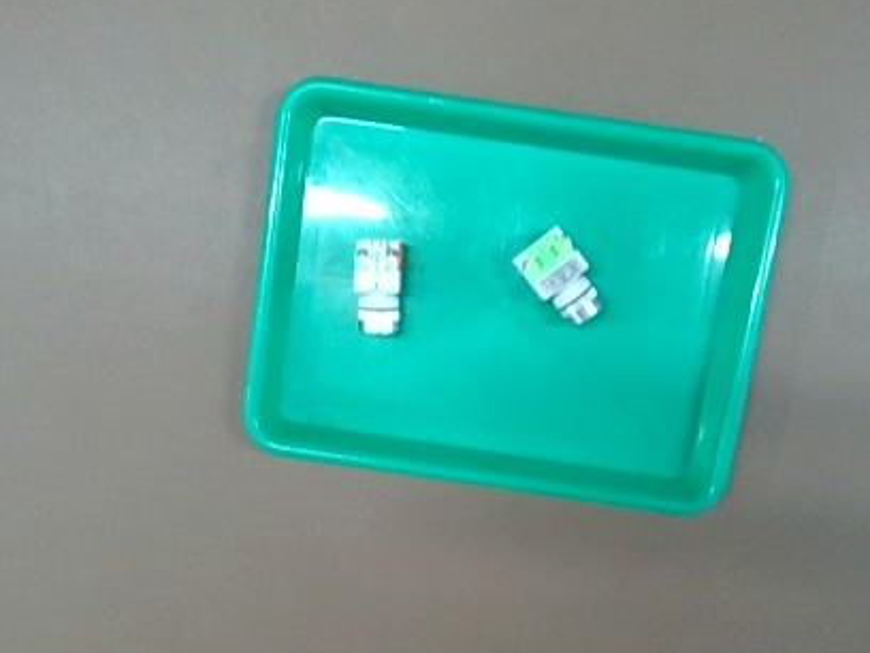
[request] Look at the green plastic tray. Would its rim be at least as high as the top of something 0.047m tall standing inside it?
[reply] no
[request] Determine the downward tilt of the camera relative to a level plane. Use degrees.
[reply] around 87°
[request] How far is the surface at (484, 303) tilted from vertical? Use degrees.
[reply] around 90°
